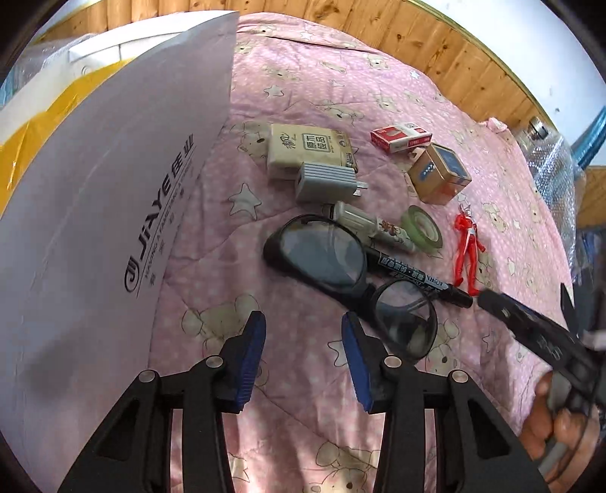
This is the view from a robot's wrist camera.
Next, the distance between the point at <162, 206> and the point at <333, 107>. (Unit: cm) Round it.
25
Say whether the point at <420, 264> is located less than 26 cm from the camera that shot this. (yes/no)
Yes
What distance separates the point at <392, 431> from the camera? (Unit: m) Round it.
0.04
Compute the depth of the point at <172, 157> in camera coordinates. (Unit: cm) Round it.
11
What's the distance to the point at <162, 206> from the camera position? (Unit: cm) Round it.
11
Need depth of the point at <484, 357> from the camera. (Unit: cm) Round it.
17
